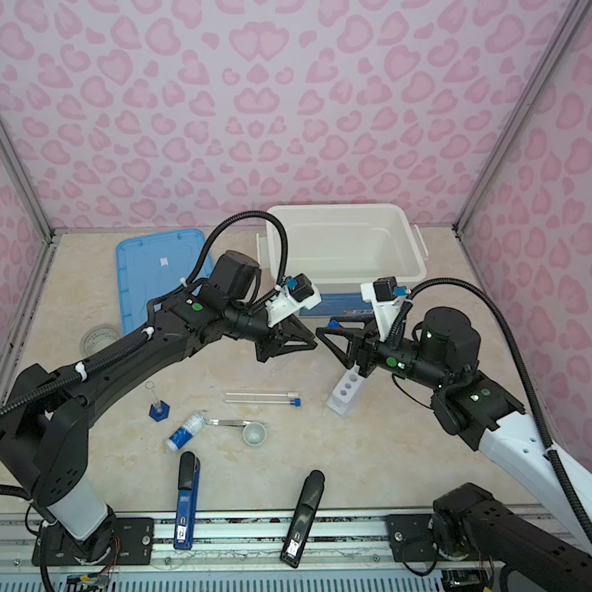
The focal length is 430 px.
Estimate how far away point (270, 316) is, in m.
0.697
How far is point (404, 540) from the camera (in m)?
0.746
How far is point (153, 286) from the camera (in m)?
1.096
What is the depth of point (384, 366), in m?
0.657
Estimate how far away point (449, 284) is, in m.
0.641
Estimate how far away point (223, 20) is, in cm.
86.1
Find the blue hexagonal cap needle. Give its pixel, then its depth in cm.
(158, 411), 89.4 cm
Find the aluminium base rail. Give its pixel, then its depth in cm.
(342, 543), 75.3 cm
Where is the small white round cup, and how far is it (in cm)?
(254, 434), 85.6 cm
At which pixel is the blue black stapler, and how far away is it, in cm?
(188, 483), 76.6 cm
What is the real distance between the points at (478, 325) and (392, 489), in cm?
45.2
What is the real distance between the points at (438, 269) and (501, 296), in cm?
16.3
